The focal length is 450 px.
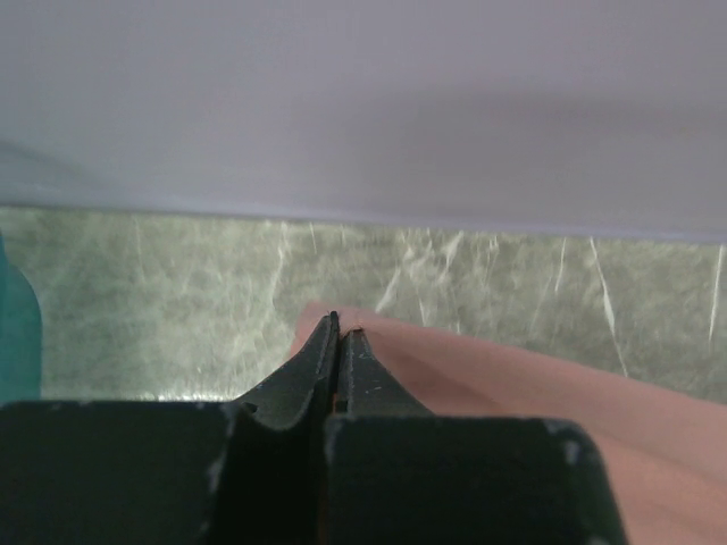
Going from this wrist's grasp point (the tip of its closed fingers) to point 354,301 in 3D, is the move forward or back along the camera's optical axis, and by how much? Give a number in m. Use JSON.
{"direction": "forward", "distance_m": 0.107}

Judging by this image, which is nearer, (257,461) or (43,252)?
(257,461)

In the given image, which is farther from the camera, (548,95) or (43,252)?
(43,252)

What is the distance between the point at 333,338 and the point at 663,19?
5.11 inches

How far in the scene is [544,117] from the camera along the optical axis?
173mm

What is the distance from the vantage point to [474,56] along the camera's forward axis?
0.464ft

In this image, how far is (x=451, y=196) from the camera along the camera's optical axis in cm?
24.5

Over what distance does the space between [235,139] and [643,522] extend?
0.296 m

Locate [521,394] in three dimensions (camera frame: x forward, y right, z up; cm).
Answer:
(25.5, 9.2, -6.9)

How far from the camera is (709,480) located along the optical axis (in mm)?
258

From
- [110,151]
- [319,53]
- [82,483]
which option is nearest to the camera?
[82,483]

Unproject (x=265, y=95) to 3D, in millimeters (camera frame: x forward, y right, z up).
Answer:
(164, -36, 66)

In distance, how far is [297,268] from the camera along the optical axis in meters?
0.257

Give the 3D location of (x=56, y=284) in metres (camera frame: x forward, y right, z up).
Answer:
(0.241, -0.168, -0.005)

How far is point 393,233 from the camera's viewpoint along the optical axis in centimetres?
26.9

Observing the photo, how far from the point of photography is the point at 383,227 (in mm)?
269

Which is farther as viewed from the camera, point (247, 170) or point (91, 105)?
point (247, 170)

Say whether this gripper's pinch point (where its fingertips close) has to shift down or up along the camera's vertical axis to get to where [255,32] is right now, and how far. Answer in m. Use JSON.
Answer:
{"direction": "up", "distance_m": 0.091}

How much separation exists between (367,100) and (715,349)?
265 millimetres

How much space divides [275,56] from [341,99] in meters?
0.030

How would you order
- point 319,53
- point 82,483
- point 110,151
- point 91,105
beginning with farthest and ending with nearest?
point 110,151
point 91,105
point 319,53
point 82,483

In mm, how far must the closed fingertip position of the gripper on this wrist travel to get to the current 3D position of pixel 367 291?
110

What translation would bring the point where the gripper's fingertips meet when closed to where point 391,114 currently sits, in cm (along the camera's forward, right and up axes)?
(2.4, 1.7, 8.1)

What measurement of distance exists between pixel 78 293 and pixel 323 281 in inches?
5.27

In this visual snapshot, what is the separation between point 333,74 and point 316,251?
12.4 centimetres

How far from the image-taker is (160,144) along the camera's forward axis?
201 mm

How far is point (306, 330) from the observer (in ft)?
0.815
